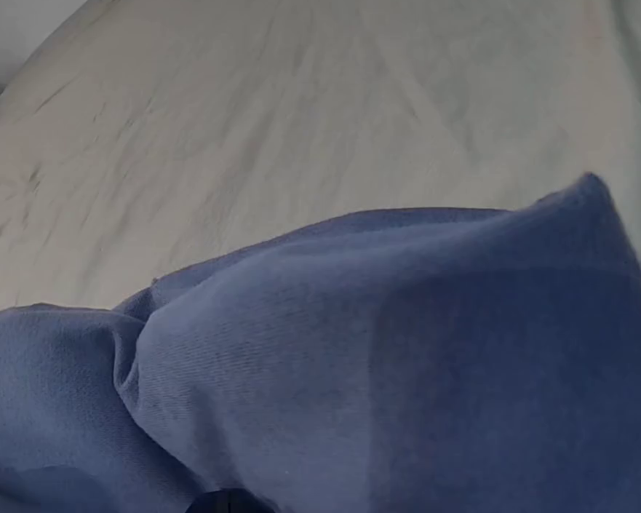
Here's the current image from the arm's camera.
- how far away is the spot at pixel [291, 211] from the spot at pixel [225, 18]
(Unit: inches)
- ~9.6 inches
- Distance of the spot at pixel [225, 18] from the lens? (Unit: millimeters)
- The camera is 307 millimeters from the spot at pixel [225, 18].
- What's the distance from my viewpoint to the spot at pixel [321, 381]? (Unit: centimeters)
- About 9.9 centimeters from the camera.
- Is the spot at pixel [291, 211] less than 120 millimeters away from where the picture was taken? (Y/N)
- N
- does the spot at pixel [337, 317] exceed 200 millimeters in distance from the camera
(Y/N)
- N
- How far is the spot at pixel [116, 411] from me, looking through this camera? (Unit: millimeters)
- Around 112 millimeters.
